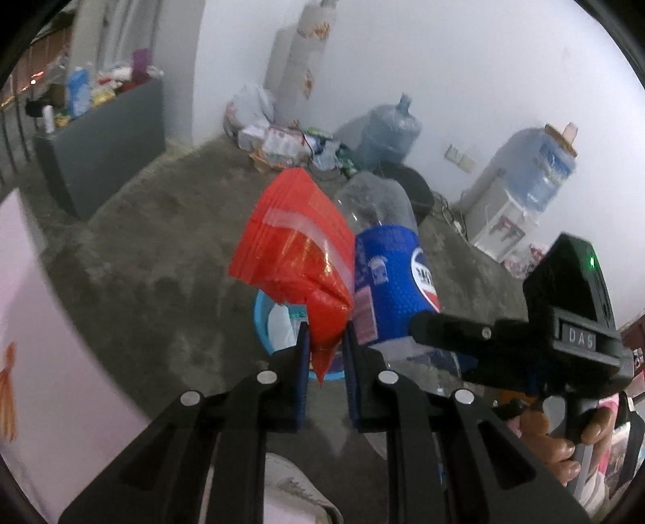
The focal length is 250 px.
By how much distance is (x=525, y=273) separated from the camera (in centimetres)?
114.2

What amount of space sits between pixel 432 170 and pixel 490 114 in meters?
0.480

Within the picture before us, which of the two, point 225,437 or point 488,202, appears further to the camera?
point 488,202

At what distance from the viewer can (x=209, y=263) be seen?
0.686 metres

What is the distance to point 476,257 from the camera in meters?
1.103

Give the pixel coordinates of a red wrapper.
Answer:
(294, 245)

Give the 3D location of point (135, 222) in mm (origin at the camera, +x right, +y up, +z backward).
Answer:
(-649, 170, -677)

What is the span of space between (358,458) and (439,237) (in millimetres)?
983

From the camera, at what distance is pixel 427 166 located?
1188mm

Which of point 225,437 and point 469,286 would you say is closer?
point 225,437

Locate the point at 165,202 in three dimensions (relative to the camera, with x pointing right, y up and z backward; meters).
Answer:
(-0.579, 0.254, -0.761)

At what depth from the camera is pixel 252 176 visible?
37.68 inches

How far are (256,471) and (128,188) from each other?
3.651 ft

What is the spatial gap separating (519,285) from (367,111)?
1294 mm

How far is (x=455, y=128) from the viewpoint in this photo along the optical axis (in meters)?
0.967

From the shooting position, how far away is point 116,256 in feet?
1.934

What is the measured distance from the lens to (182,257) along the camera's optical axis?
0.668 m

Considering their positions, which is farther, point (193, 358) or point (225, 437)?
point (193, 358)
